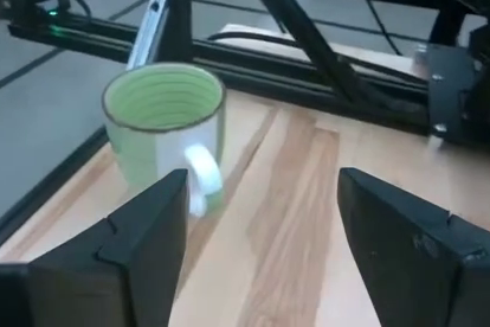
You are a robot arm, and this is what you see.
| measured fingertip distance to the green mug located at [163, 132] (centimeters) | 14.3 |
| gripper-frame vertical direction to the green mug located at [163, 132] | down |
